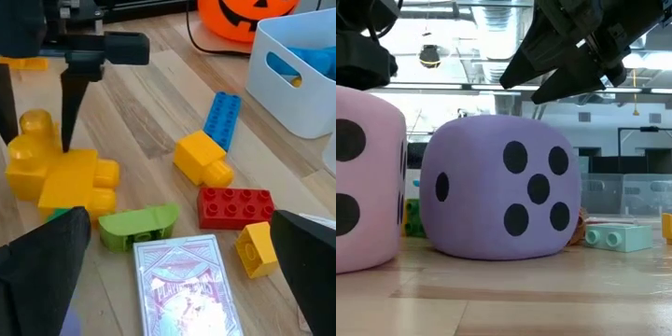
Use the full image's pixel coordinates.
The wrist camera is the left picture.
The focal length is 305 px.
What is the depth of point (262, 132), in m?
0.355
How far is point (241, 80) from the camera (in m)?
0.420
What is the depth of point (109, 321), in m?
0.214
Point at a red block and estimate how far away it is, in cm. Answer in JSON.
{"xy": [236, 205], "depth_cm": 25.8}
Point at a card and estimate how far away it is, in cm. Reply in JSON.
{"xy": [186, 279], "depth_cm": 21.9}
